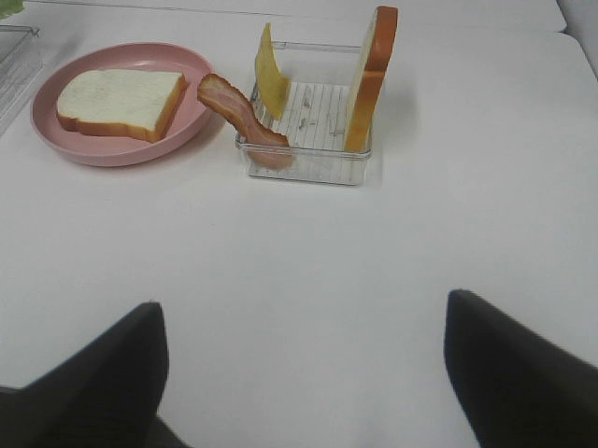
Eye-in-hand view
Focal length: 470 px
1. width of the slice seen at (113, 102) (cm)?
Somewhere near 13.3 cm.
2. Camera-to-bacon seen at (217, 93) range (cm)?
About 44.7 cm from the camera.
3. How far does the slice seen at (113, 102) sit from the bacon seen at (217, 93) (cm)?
Roughly 15.1 cm in a straight line.
